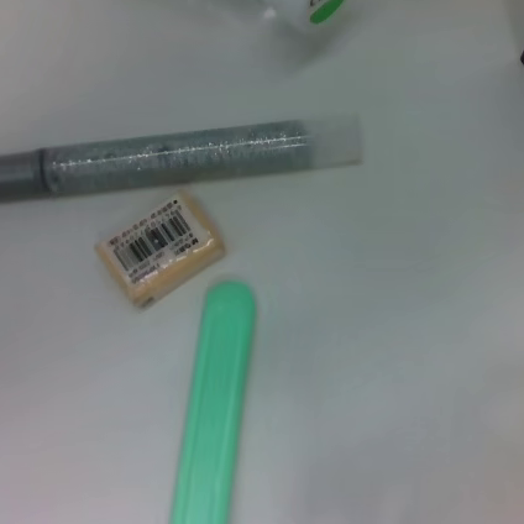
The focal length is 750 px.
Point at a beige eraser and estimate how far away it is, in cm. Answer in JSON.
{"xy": [157, 252], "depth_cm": 22.2}
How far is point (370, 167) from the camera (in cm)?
24.3
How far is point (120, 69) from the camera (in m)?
0.253
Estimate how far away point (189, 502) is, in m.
0.206
